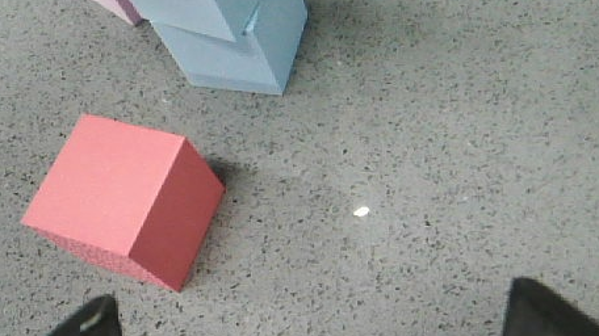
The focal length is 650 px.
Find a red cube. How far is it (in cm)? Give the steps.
Location: (129, 194)
Opposite edges: (53, 164), (207, 230)
Span in pixels = √((207 − 53)² + (230 − 164)²) = 168 px
Real span ≈ 8.2 cm
Distance from the camera = focal length × real span ÷ span in pixels = 650 × 8.2 ÷ 168 = 31.7 cm
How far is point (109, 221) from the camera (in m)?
0.293
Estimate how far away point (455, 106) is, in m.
0.352
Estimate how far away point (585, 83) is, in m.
0.343
